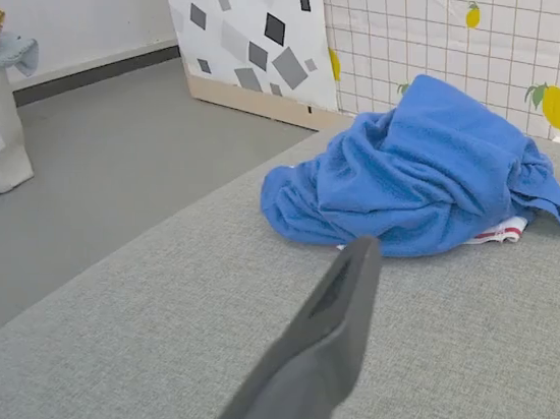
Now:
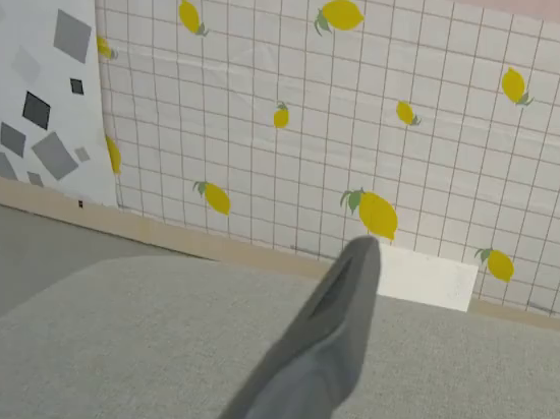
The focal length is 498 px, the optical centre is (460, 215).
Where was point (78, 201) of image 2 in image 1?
[308, 107]
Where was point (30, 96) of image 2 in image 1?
[269, 16]
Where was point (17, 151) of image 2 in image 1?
[262, 65]
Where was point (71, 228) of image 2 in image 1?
[301, 130]
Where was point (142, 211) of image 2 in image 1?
[355, 113]
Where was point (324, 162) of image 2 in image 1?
[510, 58]
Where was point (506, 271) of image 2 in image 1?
out of view
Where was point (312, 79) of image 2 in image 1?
out of view
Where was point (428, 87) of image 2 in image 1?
out of view
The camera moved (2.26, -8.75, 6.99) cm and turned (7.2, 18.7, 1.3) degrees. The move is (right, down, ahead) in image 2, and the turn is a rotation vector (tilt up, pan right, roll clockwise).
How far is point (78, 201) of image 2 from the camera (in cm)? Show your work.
Match in image 1: (308, 107)
Lens distortion: too large to triangulate
Estimated depth: about 106.3 cm
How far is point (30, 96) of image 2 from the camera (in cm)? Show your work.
Match in image 1: (269, 16)
Lens distortion: too large to triangulate
Estimated depth: about 97.5 cm
